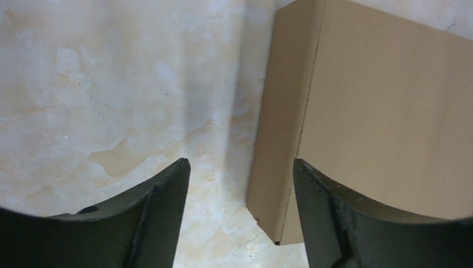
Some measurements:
In the pointing direction, the distance still to close between the jaws and the box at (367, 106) is 5.3 cm.
From the hand's current position, the box is to the right.
